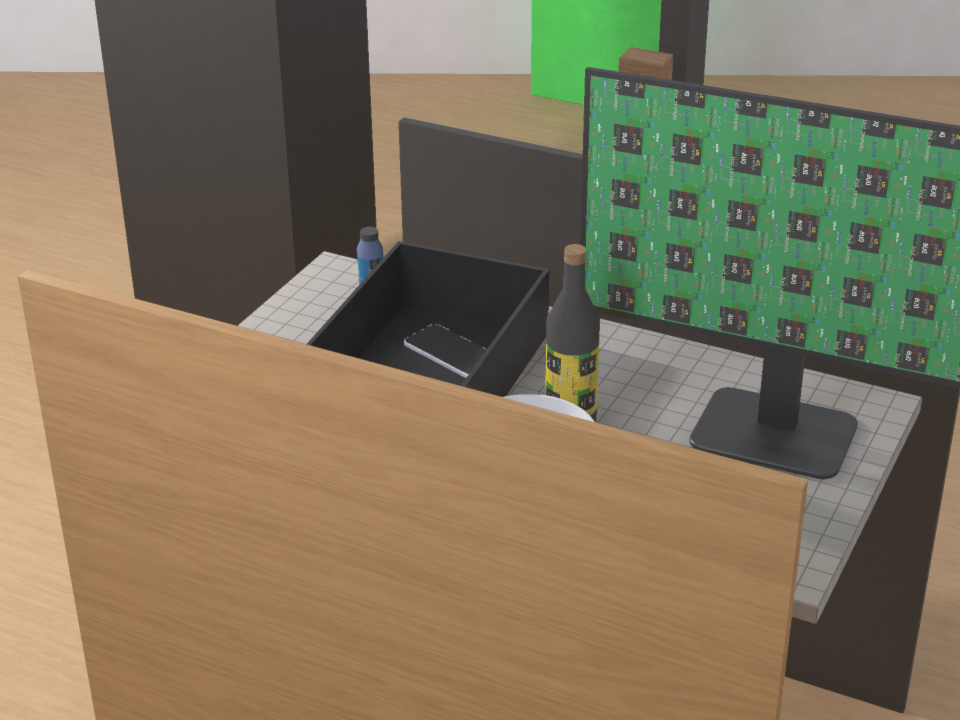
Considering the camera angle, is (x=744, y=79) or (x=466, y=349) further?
(x=744, y=79)

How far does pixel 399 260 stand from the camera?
278.5cm

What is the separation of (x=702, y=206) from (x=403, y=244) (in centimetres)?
58.8

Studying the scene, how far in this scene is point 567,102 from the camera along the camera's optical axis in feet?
18.844

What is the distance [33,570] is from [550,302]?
1329 millimetres

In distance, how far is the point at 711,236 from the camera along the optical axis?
2.393 metres

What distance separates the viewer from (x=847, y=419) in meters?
2.539

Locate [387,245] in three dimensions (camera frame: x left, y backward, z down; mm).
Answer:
(265, -4920, -328)

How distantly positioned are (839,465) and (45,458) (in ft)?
7.320

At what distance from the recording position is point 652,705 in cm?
213.5

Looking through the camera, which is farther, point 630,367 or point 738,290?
point 630,367

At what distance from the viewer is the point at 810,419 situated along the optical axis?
2540 mm

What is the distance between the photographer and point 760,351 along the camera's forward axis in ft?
10.042

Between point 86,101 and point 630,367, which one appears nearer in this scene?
point 630,367

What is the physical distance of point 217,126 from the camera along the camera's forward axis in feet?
12.177

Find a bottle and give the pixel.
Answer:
(573, 338)

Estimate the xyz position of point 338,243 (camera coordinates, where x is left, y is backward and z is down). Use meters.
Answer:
(0.328, -3.971, -0.270)

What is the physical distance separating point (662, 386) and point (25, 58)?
3.969m
